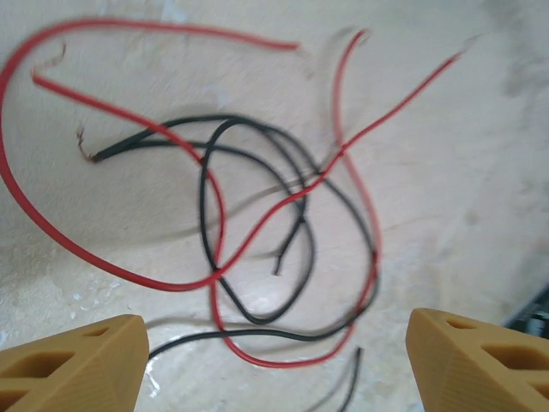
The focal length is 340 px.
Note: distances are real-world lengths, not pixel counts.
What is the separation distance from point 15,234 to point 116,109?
6.8 cm

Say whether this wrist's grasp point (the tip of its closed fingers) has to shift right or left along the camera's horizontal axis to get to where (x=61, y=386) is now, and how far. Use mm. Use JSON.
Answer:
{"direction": "left", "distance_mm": 39}

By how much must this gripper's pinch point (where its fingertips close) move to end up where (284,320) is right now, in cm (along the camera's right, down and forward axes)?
(0.7, 3.7, 10.9)

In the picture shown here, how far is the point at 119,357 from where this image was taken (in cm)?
8.0

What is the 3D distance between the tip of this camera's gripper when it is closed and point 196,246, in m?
0.090

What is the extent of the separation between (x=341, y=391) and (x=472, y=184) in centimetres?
22.7

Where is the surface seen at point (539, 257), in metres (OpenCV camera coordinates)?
(0.327, 0.066, 0.402)

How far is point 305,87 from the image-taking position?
21.3 cm

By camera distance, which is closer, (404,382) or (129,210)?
(129,210)

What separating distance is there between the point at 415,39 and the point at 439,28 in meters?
0.039

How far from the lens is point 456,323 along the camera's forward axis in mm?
80

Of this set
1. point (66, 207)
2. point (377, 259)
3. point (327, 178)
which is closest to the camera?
point (66, 207)

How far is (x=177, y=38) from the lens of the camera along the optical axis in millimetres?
169

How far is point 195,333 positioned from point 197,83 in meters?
0.130

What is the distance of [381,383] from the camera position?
0.817ft

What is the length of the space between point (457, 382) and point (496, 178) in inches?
13.52

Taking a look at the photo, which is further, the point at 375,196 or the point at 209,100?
the point at 375,196

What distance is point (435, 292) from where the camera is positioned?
286 millimetres

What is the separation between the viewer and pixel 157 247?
0.163 meters

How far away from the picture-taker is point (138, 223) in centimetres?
15.9

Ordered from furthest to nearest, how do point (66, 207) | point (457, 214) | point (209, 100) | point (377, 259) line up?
point (457, 214), point (377, 259), point (209, 100), point (66, 207)

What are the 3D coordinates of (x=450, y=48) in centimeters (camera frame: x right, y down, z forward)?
(16.4, -14.2, 30.2)

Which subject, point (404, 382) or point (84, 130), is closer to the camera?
point (84, 130)

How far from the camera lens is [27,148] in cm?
13.6

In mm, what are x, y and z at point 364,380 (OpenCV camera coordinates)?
(67, 128, 240)

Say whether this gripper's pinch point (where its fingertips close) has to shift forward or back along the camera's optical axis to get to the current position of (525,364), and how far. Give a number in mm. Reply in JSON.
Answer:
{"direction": "back", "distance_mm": 24}

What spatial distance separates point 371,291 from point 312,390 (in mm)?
79
